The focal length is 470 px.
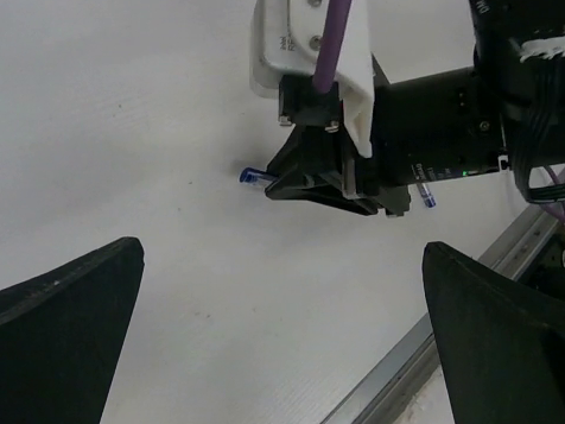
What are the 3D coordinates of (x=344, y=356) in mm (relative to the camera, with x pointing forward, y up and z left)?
(373, -116, -50)

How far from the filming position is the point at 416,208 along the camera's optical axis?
0.445 meters

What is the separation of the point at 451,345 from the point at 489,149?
0.124 m

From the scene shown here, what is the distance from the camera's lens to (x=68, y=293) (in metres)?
0.105

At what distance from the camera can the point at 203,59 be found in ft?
1.061

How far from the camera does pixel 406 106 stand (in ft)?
0.735

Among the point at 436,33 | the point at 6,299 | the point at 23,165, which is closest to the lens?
the point at 6,299

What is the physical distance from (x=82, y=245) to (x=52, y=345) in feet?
0.592

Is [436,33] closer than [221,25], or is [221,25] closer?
[221,25]

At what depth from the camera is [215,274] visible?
0.314 metres

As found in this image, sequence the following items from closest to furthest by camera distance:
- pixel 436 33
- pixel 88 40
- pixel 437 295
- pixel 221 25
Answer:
1. pixel 437 295
2. pixel 88 40
3. pixel 221 25
4. pixel 436 33

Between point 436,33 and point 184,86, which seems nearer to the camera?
point 184,86

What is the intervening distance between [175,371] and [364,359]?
0.547ft

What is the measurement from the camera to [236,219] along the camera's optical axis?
1.073 feet

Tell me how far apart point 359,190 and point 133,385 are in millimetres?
176

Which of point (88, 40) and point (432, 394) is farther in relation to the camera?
point (432, 394)

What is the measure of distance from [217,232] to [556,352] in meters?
0.261

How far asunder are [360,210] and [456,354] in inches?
7.65

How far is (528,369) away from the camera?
0.265 feet

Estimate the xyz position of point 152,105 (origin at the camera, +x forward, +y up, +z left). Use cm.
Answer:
(29.8, 6.9, 8.3)

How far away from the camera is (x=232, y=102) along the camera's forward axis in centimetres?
33.4

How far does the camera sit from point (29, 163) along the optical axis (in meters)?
0.254

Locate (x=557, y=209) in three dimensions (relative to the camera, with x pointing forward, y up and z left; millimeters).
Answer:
(616, 3, -374)
